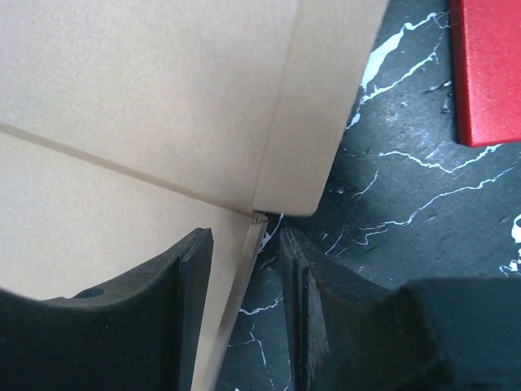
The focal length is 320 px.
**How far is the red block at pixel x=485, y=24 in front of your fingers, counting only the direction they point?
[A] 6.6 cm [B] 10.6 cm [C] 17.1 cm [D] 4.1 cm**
[D] 4.1 cm

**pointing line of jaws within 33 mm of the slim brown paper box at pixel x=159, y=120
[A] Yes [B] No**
[B] No

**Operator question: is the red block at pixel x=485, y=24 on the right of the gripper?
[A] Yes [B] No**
[A] Yes

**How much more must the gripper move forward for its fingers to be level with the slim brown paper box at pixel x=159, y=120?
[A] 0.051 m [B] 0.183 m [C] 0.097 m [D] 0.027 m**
[A] 0.051 m

